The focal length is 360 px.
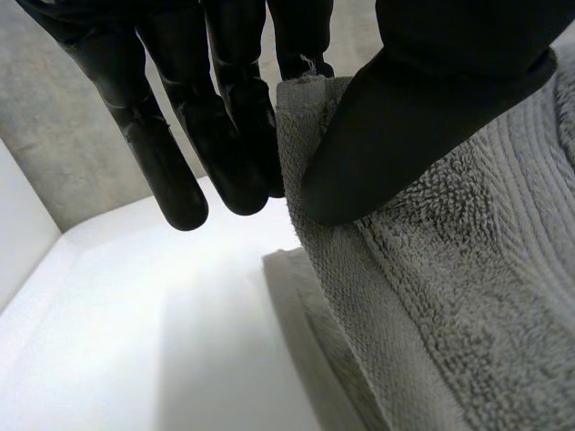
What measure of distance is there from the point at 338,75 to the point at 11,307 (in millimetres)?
576

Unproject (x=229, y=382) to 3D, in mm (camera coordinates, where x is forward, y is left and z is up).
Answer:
(205, 34, -97)

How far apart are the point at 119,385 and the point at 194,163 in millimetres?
443

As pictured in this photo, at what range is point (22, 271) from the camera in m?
0.448

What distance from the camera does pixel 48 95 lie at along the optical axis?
525mm

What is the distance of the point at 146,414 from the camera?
199 millimetres

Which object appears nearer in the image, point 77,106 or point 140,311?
point 140,311

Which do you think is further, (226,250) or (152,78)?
(152,78)

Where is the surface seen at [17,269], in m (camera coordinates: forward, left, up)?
(0.440, 0.336, -0.068)

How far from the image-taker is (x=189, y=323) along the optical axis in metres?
0.262

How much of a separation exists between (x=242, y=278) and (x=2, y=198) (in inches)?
15.36

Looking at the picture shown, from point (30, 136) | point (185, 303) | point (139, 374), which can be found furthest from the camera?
point (30, 136)

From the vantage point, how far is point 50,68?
51.4cm

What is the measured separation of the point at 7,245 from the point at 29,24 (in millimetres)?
306

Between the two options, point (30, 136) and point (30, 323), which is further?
point (30, 136)

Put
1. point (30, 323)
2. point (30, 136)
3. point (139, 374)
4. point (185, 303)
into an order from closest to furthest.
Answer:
point (139, 374)
point (185, 303)
point (30, 323)
point (30, 136)

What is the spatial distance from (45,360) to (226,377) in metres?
0.169

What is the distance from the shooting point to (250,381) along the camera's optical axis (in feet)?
0.665

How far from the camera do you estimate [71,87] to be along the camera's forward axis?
1.736 ft

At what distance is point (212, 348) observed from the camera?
232 mm

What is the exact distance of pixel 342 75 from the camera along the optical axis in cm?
63.0

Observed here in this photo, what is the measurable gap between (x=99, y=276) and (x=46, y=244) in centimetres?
21.4

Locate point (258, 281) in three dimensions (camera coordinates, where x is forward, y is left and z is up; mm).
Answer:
(286, 23, -53)
